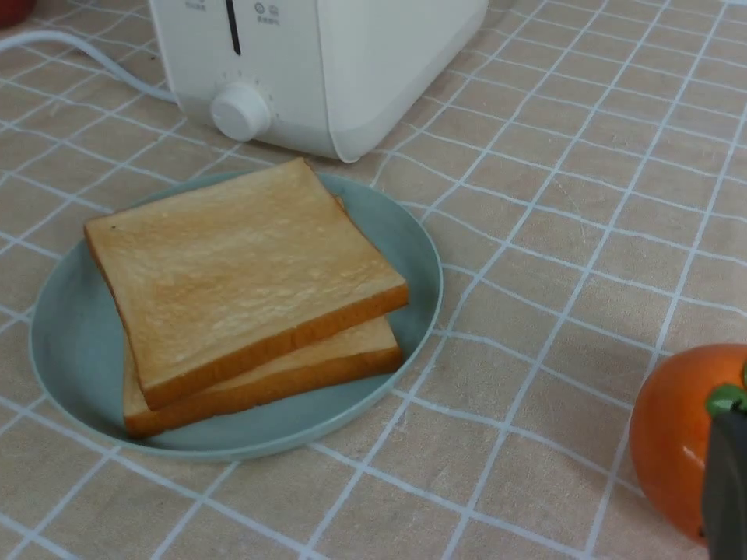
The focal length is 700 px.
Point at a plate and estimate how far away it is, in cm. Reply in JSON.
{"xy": [76, 327], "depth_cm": 33.5}
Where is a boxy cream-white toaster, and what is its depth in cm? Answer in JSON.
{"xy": [297, 72], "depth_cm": 37.9}
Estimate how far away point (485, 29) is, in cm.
59.1
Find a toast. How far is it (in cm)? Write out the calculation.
Position in the image: (242, 269)
Endpoints: (120, 316), (357, 229)
Size in pixels = √((357 - 120)² + (316 - 229)²) = 252 px
Actual size ≈ 11.2 cm
Distance from the camera = focal length · actual size / size in pixels = 700 · 11.2 / 252 = 31.1 cm
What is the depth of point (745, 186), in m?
0.44
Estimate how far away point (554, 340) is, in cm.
34.6
